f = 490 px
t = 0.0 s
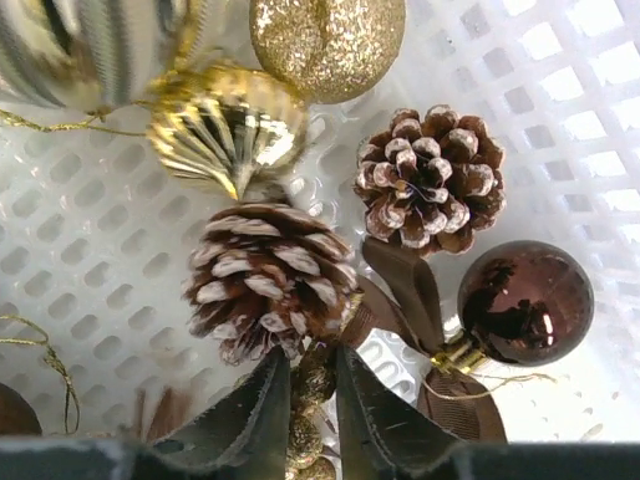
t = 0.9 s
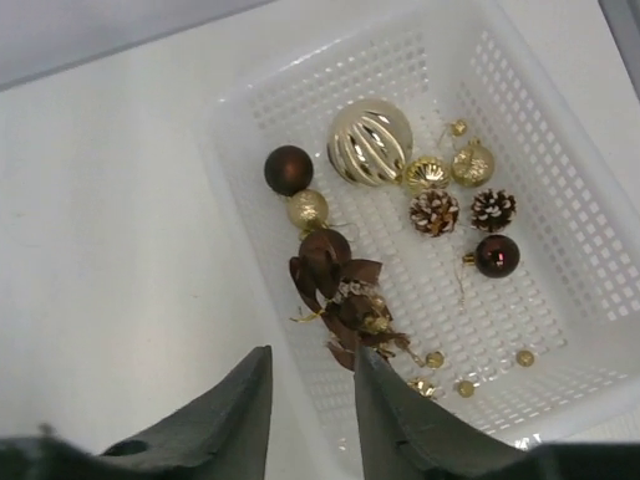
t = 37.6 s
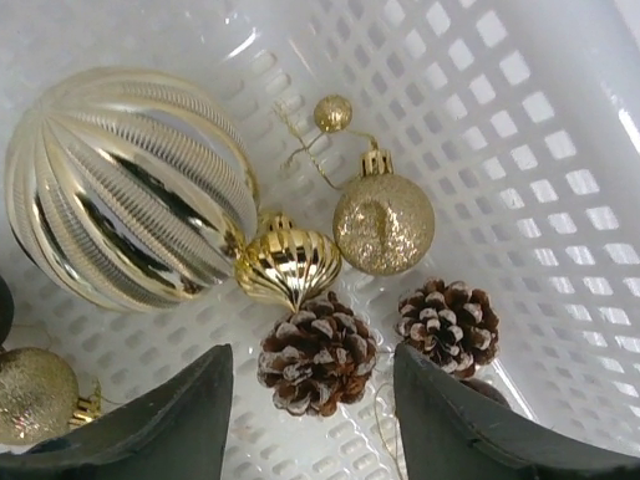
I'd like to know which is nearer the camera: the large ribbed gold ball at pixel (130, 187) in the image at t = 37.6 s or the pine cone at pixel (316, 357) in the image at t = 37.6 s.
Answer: the large ribbed gold ball
